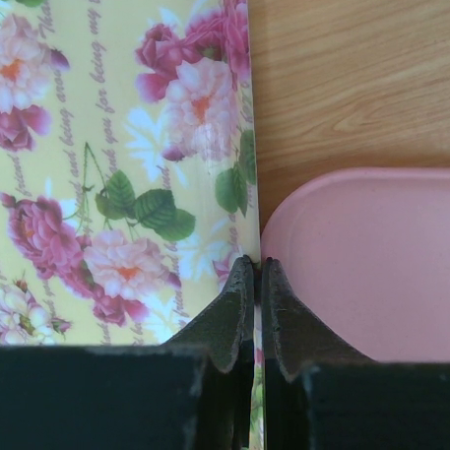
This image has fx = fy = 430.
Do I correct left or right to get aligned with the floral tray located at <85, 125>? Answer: Left, judging by the image.
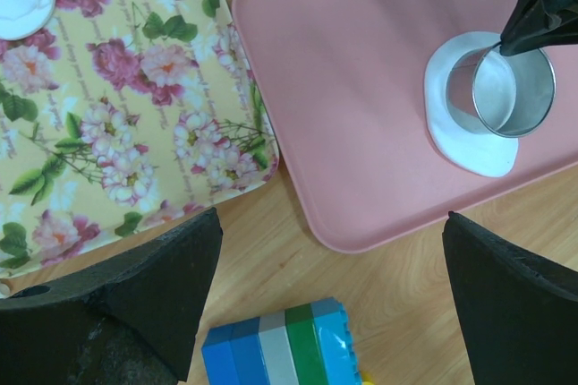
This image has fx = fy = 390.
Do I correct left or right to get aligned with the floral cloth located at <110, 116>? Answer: Left, judging by the image.
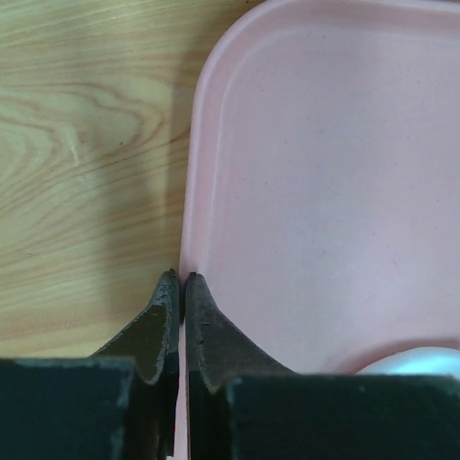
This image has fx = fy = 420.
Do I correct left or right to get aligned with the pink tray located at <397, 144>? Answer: Right, judging by the image.
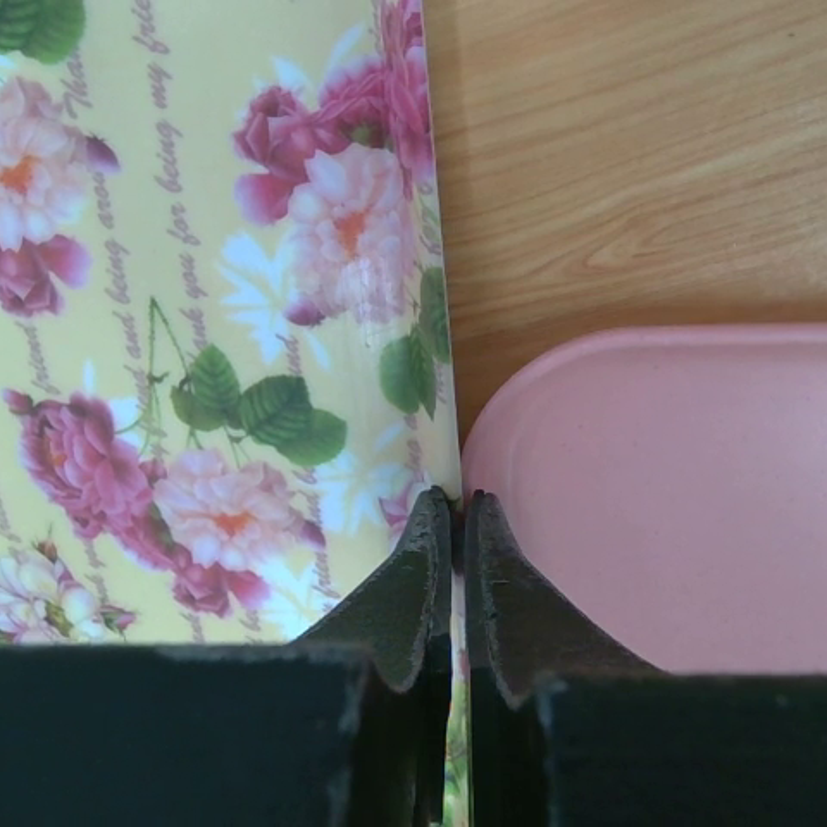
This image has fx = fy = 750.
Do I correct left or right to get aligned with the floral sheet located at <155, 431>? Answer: Left, judging by the image.
